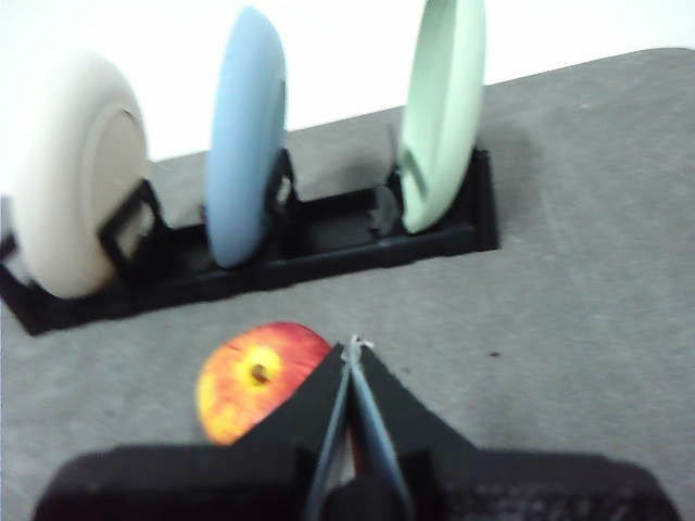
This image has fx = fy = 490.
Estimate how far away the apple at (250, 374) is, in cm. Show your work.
Actual size: about 6.4 cm
Opposite edges: (200, 417), (307, 327)
Size in pixels = sqrt((307 - 200)^2 + (417 - 327)^2) = 140 px
Distance = focal length * actual size / size in pixels = 490 * 6.4 / 140 = 22.4 cm
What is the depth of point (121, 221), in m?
0.41
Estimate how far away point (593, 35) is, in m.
0.68
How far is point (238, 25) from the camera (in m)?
0.31
